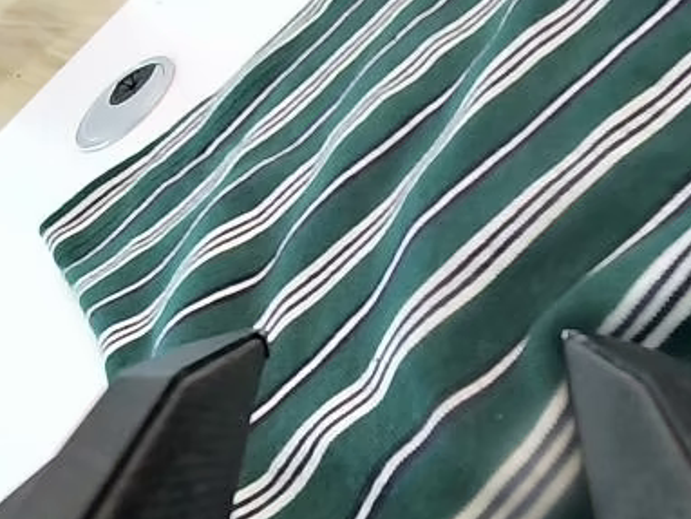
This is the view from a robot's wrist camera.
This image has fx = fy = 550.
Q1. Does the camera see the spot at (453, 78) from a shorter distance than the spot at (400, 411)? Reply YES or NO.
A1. NO

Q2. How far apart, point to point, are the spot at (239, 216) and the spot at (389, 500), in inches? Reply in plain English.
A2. The segment joining the spot at (239, 216) and the spot at (389, 500) has a length of 4.6 inches.

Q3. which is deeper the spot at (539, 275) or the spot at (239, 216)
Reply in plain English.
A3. Comparing the spot at (239, 216) and the spot at (539, 275), the more distant object is the spot at (239, 216).

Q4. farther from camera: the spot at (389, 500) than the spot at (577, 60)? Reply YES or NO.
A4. NO

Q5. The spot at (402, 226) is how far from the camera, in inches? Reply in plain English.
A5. From the lens, the spot at (402, 226) is about 5.0 inches away.

